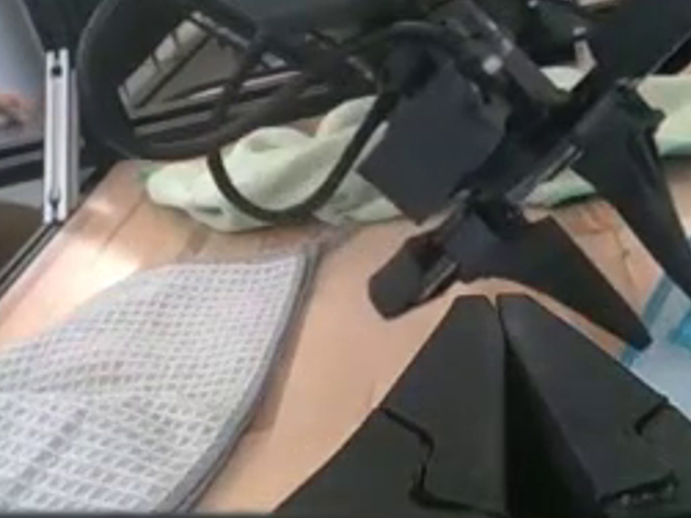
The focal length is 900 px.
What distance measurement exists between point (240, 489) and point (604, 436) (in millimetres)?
319

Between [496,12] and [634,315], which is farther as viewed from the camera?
[496,12]

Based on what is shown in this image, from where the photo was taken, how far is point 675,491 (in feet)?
0.200

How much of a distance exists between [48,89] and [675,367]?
584 millimetres

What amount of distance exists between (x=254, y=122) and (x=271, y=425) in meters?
0.302

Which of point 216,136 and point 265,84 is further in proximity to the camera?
point 265,84

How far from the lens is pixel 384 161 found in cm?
31.5

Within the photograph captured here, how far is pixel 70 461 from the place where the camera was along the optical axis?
1.245ft

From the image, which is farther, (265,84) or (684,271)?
(265,84)

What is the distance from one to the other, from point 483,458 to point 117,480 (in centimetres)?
32.7

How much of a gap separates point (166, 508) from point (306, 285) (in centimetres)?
17.0

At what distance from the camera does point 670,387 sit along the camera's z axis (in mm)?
341

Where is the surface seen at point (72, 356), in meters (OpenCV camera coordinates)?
(-0.140, 0.049, 0.476)

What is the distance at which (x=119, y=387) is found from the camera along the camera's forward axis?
445 millimetres

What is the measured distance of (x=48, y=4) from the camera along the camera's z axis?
73.6 centimetres

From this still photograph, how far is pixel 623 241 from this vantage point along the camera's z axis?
1.461 ft

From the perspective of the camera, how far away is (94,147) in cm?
78.1

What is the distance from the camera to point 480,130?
0.302 metres

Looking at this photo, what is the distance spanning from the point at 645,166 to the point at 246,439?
205 millimetres

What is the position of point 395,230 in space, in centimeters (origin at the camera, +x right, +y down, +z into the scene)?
(3.0, -1.8, 53.1)

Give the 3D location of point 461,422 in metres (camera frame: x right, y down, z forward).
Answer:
(0.009, 0.013, 0.072)

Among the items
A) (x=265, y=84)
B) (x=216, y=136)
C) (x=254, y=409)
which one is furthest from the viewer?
(x=265, y=84)

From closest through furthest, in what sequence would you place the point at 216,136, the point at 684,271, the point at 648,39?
1. the point at 648,39
2. the point at 684,271
3. the point at 216,136
